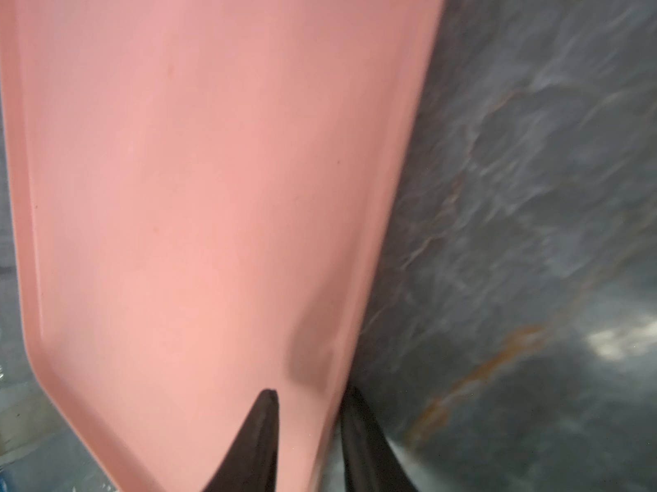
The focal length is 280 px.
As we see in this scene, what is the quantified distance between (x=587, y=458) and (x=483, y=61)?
91 millimetres

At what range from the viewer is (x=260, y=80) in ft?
0.296

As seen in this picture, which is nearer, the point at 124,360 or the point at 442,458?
the point at 442,458

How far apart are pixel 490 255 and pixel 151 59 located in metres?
0.145

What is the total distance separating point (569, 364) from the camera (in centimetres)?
6.9

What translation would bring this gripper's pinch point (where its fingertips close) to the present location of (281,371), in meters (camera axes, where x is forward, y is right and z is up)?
(0.012, -0.010, 0.004)

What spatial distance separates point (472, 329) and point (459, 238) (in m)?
0.023

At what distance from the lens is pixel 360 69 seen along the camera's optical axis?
0.078 meters

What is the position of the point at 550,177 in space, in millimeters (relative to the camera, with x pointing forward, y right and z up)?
(66, 50, 15)

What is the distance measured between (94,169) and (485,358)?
0.649 ft

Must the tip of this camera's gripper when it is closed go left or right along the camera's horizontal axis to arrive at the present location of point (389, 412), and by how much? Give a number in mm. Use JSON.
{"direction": "right", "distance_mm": 27}

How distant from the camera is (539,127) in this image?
2.60 inches

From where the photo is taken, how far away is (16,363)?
28.4 centimetres

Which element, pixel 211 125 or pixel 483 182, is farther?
pixel 211 125

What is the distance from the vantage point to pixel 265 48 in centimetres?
8.7

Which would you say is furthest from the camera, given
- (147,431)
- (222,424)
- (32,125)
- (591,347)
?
(32,125)

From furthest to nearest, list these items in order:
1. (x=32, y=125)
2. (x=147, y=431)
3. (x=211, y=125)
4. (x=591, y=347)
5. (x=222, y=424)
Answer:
(x=32, y=125) → (x=147, y=431) → (x=222, y=424) → (x=211, y=125) → (x=591, y=347)

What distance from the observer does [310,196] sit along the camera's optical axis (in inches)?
3.55

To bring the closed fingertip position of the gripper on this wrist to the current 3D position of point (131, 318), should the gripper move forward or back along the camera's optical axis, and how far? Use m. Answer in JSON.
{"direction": "forward", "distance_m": 0.052}

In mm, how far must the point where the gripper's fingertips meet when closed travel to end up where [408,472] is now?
38

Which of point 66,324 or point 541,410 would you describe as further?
point 66,324

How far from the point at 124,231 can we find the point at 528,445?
0.181 meters

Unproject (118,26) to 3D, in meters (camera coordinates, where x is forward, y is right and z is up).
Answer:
(0.119, -0.096, 0.094)

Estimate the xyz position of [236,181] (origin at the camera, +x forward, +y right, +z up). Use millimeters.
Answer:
(101, -35, 23)

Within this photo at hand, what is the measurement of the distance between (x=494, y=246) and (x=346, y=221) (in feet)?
0.129

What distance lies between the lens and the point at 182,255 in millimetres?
120

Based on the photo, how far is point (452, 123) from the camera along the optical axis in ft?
0.238
